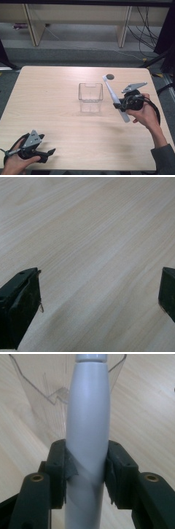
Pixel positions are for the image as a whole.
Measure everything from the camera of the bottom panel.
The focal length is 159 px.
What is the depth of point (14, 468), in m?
0.232
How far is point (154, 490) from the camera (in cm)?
6.1
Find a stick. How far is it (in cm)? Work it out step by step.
Position in the image: (87, 427)
Edges: (65, 440), (108, 442)
Apparent span = sqrt((108 - 65)**2 + (442 - 440)**2) = 43 px
Physical span ~ 2.4 cm
Depth = focal length * physical span / apparent span = 159 * 2.4 / 43 = 8.9 cm
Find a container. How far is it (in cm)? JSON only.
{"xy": [57, 387], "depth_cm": 29.3}
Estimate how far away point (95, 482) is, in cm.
9.0
